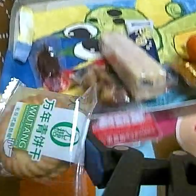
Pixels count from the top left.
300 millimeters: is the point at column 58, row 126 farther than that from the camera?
No.
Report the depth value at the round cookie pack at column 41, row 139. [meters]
0.135 meters.
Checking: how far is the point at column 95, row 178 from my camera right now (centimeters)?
11.4 centimeters.
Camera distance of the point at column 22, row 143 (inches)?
5.3 inches.
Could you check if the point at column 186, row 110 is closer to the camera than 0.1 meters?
No.
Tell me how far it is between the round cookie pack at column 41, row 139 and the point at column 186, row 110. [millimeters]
204 millimeters.
